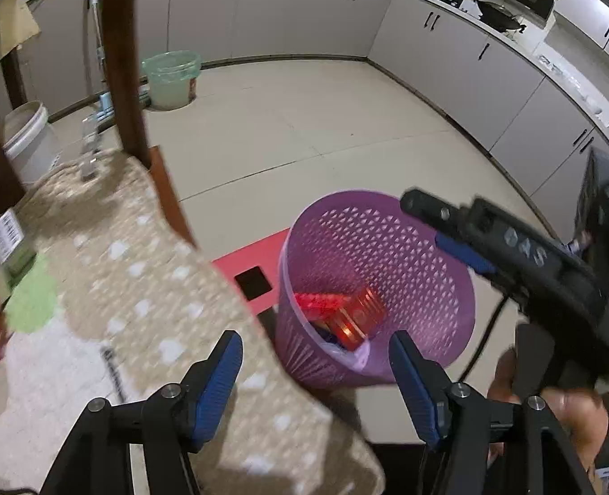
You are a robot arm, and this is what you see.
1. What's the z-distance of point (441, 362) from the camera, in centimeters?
Point (441, 362) sits about 21.9cm away.
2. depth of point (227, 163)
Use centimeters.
Point (227, 163) sits about 88.1cm away.
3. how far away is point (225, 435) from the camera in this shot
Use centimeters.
Estimated at 13.8cm.
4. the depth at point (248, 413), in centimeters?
14.8cm.
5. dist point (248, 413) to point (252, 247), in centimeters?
Somewhere around 39.8cm.
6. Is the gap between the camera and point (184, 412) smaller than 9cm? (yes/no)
Yes
